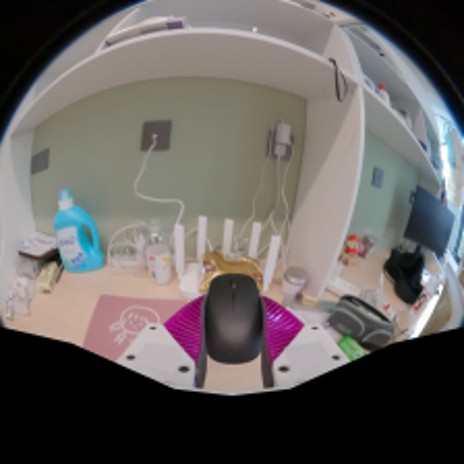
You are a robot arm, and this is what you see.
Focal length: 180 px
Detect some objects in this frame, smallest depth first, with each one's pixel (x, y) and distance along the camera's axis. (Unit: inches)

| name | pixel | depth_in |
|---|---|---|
| green packet | [346, 344] | 11.6 |
| pink mouse pad | [117, 322] | 12.8 |
| gold figurine | [214, 264] | 17.2 |
| white plastic bottle | [158, 253] | 17.3 |
| white power adapter | [282, 139] | 18.4 |

